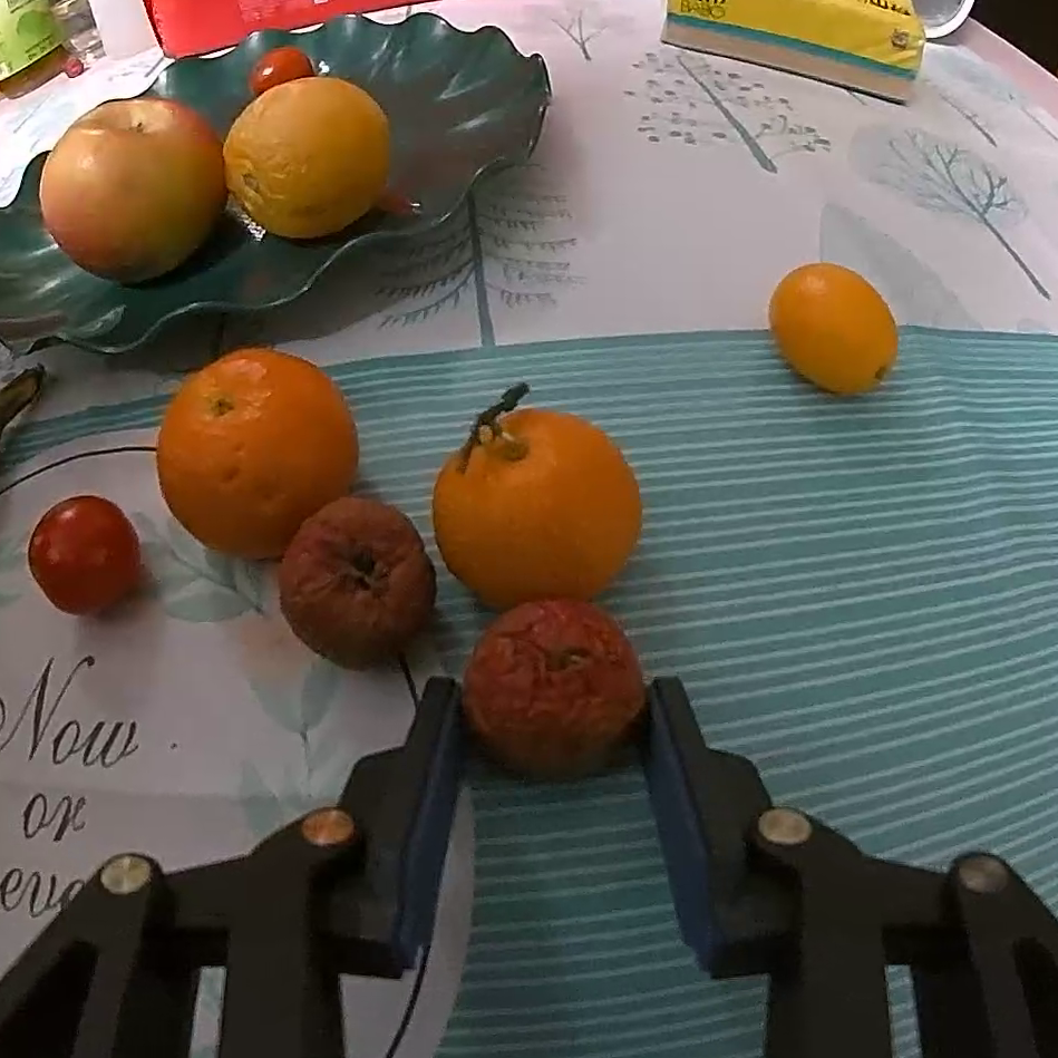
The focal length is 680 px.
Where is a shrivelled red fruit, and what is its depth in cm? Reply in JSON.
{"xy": [554, 689], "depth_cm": 10.5}
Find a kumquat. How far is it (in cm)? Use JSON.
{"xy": [834, 328], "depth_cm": 15.1}
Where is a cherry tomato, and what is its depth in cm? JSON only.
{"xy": [85, 552], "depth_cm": 12.4}
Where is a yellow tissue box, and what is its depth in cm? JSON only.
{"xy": [795, 8], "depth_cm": 25.1}
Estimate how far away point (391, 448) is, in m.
0.160
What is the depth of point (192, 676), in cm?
13.1
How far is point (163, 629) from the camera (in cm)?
13.6
